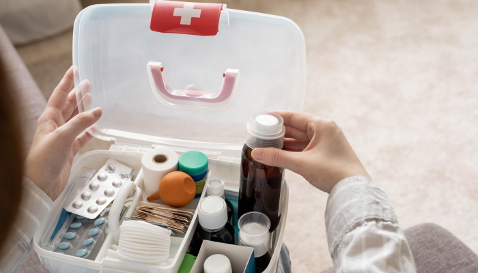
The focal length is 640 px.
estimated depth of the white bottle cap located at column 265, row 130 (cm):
73
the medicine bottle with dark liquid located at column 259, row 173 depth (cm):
76
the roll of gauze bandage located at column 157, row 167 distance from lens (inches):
32
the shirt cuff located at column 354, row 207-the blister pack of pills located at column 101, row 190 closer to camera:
shirt cuff
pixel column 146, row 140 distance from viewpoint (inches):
35
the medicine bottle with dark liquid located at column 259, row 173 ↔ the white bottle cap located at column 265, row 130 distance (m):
0.06
